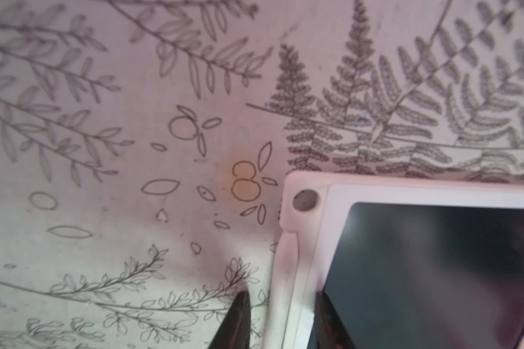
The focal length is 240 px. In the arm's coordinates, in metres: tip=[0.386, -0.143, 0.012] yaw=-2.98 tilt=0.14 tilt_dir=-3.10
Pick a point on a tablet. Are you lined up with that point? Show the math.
Tablet: at (437, 263)
Spot straight below the gripper: (288, 300)
Gap right in the image ~ 0.058 m
Gap up in the image ~ 0.014 m
Image right, in the arm's axes = (cos(yaw), sin(yaw)) = (cos(-2.98), sin(-2.98)) = (-0.987, -0.161)
Image up, in the arm's axes = (-sin(yaw), cos(yaw)) = (0.161, -0.987)
Move = gap right * image right + gap up * image up = 0.058 * (-0.987, -0.161) + 0.014 * (0.161, -0.987) = (-0.055, -0.023) m
Target = tip + move = (0.386, -0.143) + (-0.055, -0.023) = (0.331, -0.166) m
Length of the move = sqrt((-0.055)**2 + (-0.023)**2) = 0.060 m
Lined up (within 0.02 m)? 0.060 >= 0.02, so no
